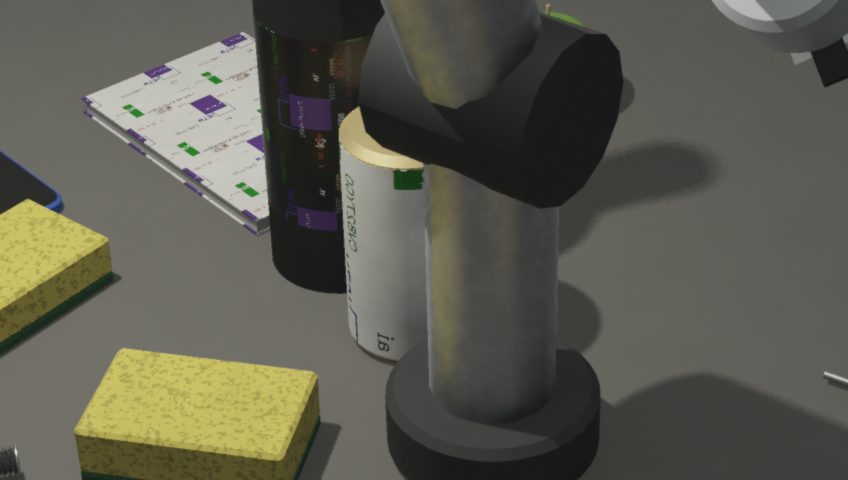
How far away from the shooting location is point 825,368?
102.4 centimetres

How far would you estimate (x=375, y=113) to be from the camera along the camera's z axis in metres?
0.868

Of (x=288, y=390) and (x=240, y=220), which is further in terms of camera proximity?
(x=240, y=220)

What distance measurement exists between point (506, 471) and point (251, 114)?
1.189 ft

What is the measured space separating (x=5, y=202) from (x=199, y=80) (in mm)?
158

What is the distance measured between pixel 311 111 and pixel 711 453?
255 millimetres

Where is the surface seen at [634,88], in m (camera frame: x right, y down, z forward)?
(0.126, -0.091, 1.248)

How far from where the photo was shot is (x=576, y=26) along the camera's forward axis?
0.852m

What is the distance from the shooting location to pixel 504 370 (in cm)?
92.3

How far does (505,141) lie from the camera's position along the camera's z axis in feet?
2.723

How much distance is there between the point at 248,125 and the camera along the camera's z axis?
120.4 centimetres

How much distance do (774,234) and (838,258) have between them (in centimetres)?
3.8

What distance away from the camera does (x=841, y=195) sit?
3.768ft

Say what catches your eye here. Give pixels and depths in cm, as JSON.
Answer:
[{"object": "sponge", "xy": [197, 420], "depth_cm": 95.2}]

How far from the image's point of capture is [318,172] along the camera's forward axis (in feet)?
3.418

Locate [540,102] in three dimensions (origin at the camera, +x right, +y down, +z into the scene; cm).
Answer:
(4.6, -5.5, 82.6)

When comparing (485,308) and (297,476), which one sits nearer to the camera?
(485,308)
